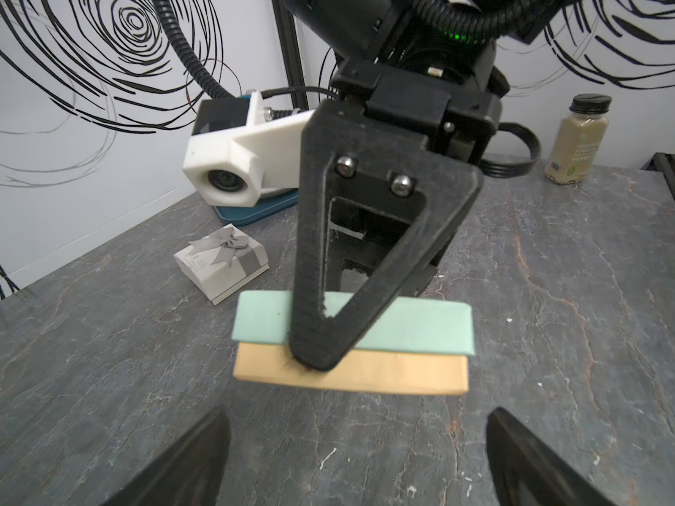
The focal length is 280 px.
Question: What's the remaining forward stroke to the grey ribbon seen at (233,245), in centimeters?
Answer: 23.4 cm.

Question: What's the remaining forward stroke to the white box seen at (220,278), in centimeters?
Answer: 19.9 cm.

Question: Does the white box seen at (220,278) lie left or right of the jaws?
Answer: Left.

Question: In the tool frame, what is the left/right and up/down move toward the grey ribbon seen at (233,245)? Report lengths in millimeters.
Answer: Left 144 mm and down 50 mm.

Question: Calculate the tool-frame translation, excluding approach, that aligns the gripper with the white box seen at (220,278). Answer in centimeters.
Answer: Left 15.0 cm and down 7.1 cm.

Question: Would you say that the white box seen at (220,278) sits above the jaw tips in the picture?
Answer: Yes.

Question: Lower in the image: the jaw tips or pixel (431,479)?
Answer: Pixel (431,479).

